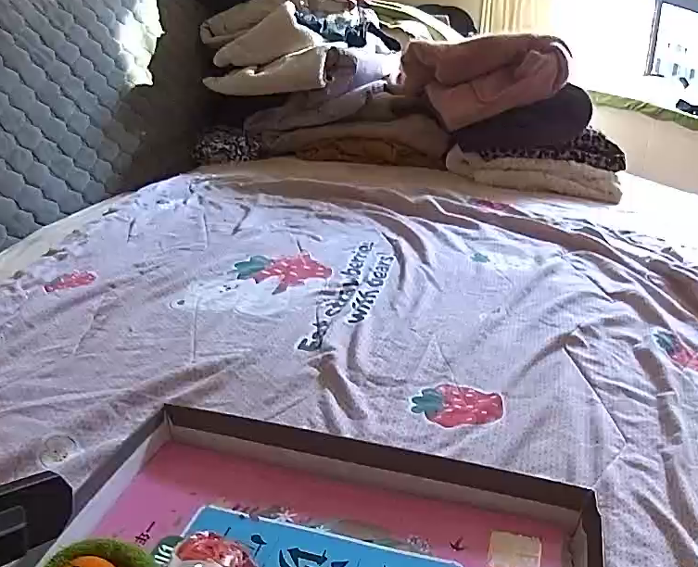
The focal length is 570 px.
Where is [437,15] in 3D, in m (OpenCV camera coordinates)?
(0.350, -1.232, 2.341)

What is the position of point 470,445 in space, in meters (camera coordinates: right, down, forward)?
(0.088, 0.116, 0.393)

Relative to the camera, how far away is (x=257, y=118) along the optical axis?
4.405 feet

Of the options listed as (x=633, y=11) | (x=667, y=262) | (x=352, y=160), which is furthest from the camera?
(x=633, y=11)

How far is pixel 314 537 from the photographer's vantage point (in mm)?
304

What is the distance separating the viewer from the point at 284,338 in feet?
1.71

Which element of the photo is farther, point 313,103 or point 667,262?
point 313,103

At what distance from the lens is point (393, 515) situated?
12.69 inches

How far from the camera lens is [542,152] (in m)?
1.15

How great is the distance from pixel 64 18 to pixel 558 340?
105.6 cm

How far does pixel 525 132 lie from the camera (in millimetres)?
1130

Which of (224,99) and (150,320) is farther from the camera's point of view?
(224,99)

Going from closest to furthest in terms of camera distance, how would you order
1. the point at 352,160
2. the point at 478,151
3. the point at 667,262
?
1. the point at 667,262
2. the point at 478,151
3. the point at 352,160

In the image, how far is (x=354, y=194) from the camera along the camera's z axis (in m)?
0.92

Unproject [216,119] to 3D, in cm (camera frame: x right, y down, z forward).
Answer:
(-33.7, -43.7, 140.3)

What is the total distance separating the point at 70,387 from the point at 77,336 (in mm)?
92

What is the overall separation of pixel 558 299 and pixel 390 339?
0.676 ft

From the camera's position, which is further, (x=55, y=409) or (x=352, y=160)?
(x=352, y=160)

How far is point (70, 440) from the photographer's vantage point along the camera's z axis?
14.95 inches

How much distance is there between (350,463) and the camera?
13.87 inches

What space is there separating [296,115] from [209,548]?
1.18m

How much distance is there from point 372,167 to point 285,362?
81.3cm

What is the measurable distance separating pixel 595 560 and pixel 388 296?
375 millimetres
